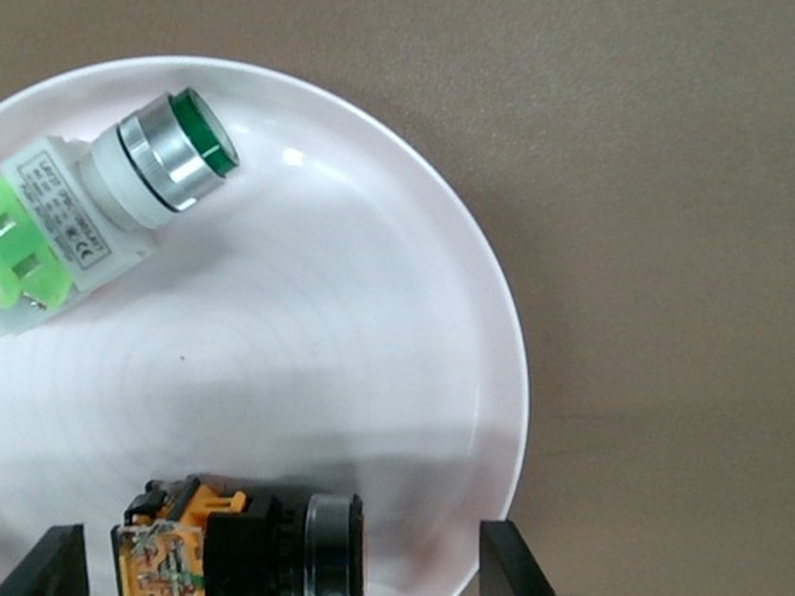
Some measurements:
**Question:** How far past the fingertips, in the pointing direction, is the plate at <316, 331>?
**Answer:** 0.034 m

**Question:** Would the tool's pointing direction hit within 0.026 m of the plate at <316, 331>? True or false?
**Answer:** false

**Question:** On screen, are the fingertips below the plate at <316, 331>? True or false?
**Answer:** true

